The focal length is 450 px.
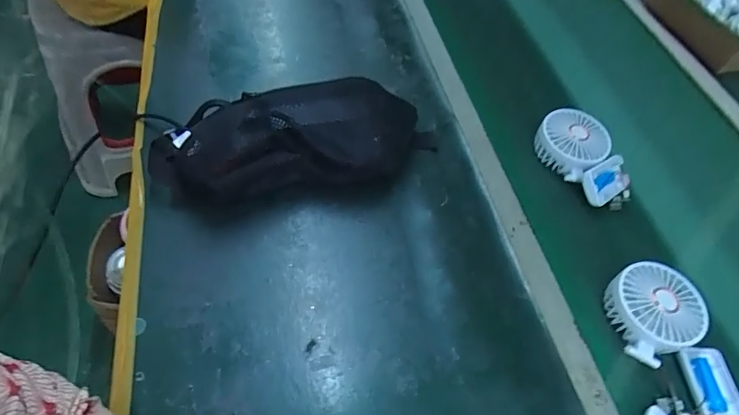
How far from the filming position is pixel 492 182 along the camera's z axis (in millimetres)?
549

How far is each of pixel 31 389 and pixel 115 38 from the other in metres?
0.848

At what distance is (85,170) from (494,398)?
1.189 m

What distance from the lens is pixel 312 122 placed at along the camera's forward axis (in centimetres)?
50.4

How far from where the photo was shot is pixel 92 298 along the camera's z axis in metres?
0.867

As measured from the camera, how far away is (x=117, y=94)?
1.329 m

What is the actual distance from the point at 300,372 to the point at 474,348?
6.56 inches

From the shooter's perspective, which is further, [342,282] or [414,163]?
[414,163]

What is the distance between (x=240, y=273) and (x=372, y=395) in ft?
0.579

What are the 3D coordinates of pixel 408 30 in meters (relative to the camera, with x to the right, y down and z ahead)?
(0.058, -0.265, 0.670)

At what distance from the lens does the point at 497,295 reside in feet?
1.513

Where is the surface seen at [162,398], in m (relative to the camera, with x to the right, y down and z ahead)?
(-0.178, 0.165, 0.386)

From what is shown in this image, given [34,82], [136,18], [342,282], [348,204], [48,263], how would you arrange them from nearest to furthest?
[342,282]
[348,204]
[136,18]
[34,82]
[48,263]

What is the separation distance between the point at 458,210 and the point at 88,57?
91.1 cm

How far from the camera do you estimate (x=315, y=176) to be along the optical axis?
480 millimetres

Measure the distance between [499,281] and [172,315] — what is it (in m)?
0.327

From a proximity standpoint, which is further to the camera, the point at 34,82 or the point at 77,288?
the point at 77,288

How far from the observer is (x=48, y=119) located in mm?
1102

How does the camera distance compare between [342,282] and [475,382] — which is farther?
[342,282]

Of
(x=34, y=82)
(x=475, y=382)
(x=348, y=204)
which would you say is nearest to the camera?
(x=475, y=382)

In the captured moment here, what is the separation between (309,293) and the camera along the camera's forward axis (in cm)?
45.0

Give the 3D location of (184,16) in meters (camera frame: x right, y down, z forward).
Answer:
(-0.295, -0.304, 0.714)

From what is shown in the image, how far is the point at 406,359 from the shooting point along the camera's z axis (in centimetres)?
41.9
